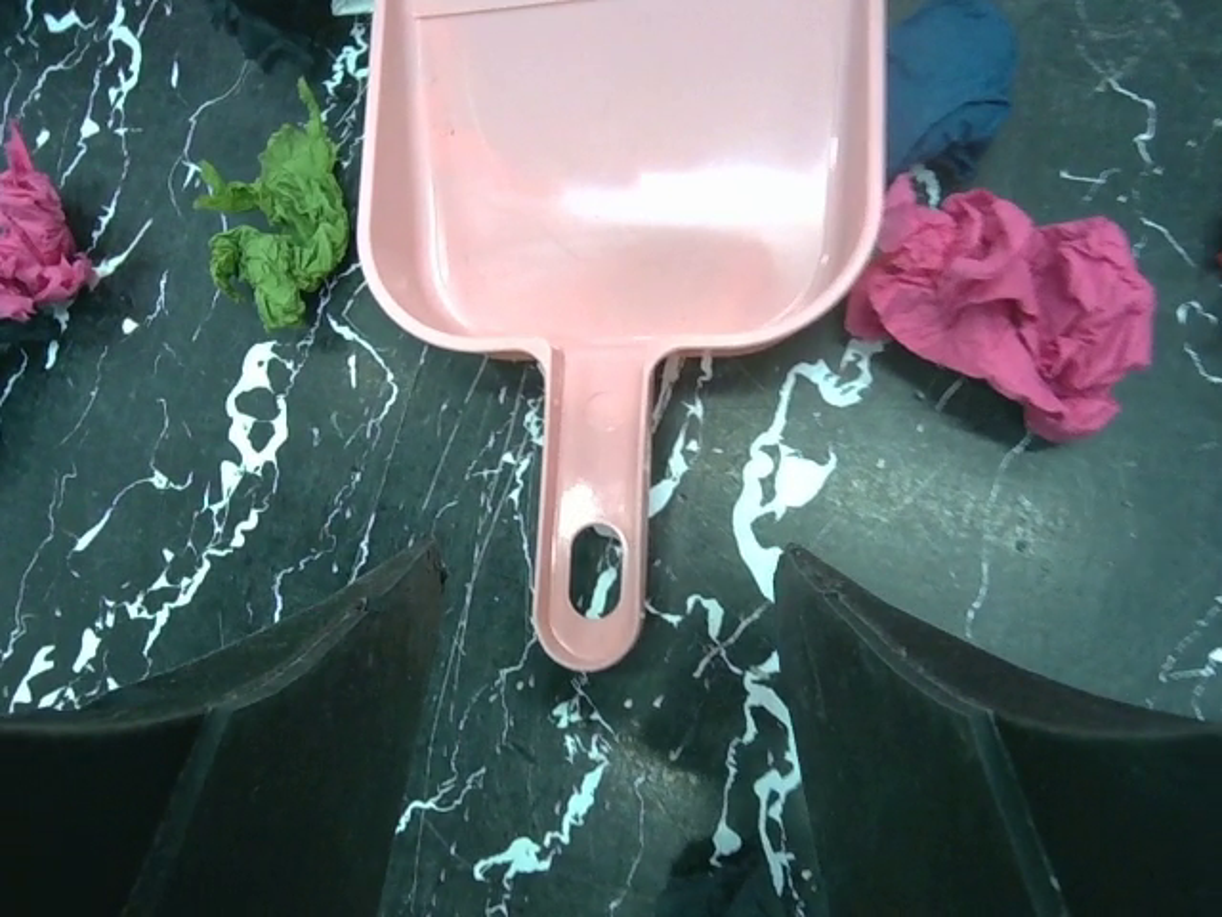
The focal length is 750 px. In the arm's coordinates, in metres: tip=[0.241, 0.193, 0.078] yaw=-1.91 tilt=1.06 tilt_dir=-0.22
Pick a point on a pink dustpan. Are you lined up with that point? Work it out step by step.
Pink dustpan: at (613, 186)
Where the gripper would land if lowered vertically: (639, 572)
Gap right in the image: about -0.010 m
Gap up in the image: about 0.114 m
Image right, in the arm's axes = (cos(yaw), sin(yaw)) = (cos(-1.91), sin(-1.91)) = (-0.333, -0.943)
Image up, in the arm's axes = (-sin(yaw), cos(yaw)) = (0.943, -0.333)
Move = gap right * image right + gap up * image up = -0.010 * (-0.333, -0.943) + 0.114 * (0.943, -0.333) = (0.111, -0.029) m
Goal = tip + move = (0.241, 0.193) + (0.111, -0.029) = (0.352, 0.164) m
Distance to move = sqrt(0.111^2 + (-0.029)^2) = 0.115 m
Lined up (within 0.02 m)? 0.115 >= 0.02, so no
